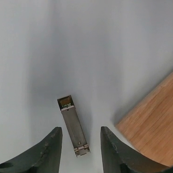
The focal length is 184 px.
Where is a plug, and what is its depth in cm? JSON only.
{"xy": [73, 126], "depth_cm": 16.7}
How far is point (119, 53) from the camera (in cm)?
16.8
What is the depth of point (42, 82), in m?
0.166
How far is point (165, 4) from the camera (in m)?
0.166
